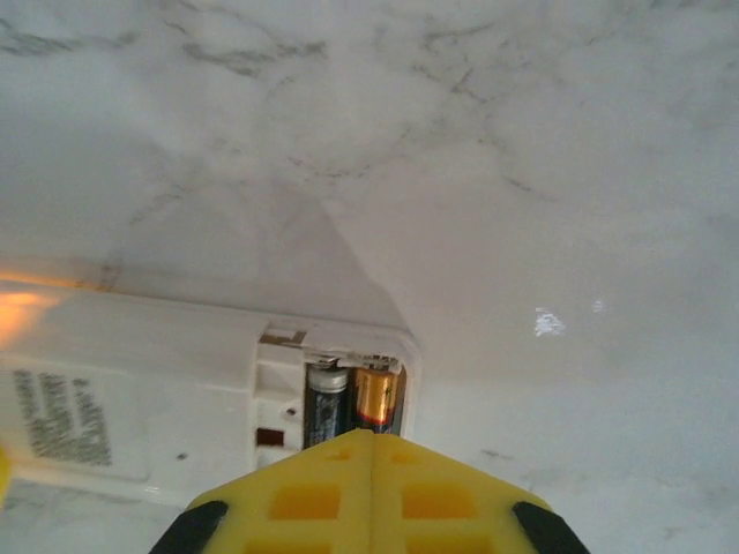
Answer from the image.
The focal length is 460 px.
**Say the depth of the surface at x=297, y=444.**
0.107 m

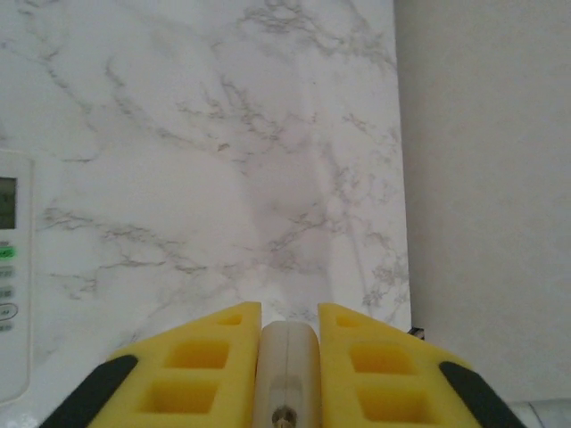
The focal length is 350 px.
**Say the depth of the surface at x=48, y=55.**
0.207 m

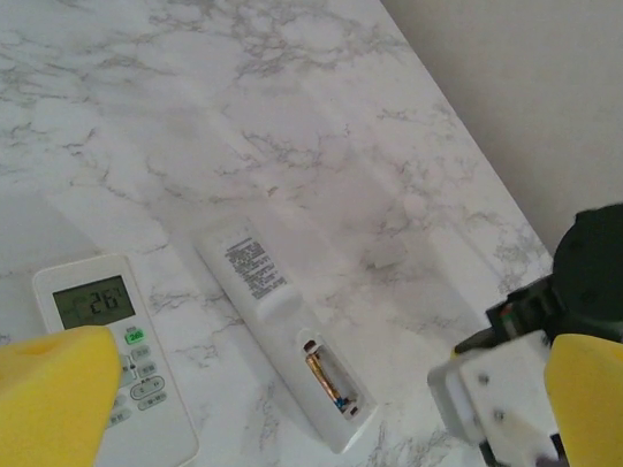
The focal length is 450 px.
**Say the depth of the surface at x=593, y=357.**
0.079 m

